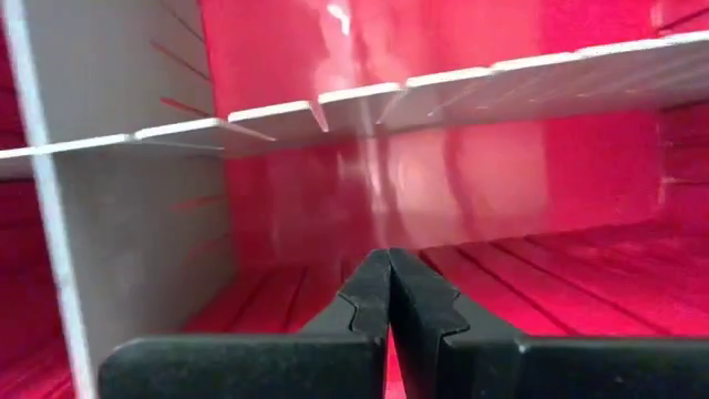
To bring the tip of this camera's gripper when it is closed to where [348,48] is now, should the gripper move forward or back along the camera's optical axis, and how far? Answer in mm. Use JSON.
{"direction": "forward", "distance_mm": 178}

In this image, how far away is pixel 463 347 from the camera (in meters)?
0.052

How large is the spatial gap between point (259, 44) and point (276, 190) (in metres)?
0.118

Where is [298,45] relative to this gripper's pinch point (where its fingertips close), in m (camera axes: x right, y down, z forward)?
(-0.057, -0.145, 0.178)

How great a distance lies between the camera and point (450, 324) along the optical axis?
61 mm

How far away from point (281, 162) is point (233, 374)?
10.34 inches

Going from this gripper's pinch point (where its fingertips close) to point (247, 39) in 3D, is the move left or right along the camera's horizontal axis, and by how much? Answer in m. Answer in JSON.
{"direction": "left", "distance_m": 0.098}

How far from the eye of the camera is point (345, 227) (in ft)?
0.962

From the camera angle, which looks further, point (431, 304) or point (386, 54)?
point (386, 54)

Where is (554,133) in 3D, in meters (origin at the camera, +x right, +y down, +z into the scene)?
(0.160, -0.056, 0.289)

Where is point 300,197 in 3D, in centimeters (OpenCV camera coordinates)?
(-4.5, -0.4, 29.1)

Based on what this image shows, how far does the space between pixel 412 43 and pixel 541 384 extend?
0.293m

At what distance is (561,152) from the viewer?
291mm

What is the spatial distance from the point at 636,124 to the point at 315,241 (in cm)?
27.9

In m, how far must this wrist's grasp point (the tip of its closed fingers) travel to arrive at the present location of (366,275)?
0.028

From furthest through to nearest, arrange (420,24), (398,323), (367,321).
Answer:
(420,24) > (398,323) > (367,321)

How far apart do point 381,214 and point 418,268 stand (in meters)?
0.206

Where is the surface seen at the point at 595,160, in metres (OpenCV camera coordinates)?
(0.196, -0.035, 0.292)

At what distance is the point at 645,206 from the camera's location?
296mm

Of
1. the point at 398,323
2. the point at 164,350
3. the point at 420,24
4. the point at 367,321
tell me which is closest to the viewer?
the point at 164,350

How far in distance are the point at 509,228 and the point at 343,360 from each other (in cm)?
29.1

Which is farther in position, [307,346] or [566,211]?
[566,211]

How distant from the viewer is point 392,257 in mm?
96

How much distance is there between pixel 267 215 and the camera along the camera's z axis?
0.292 metres

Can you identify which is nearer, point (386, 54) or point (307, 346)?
point (307, 346)

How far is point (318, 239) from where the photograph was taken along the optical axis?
0.294 meters

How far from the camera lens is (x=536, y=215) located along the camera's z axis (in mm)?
295
